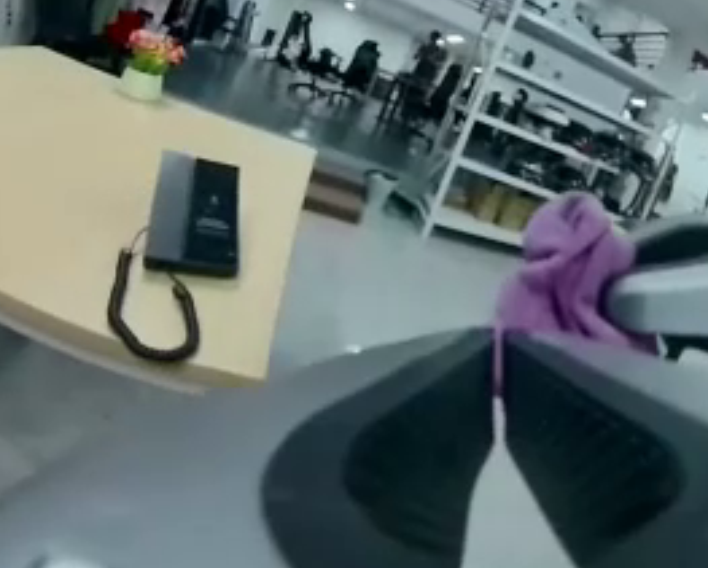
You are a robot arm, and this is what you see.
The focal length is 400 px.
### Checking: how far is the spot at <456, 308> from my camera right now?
2.21 m from the camera.

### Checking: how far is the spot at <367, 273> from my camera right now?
2.30 m from the camera.

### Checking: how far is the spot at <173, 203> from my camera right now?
0.56 m from the camera.

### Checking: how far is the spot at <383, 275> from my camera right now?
2.31 m from the camera.

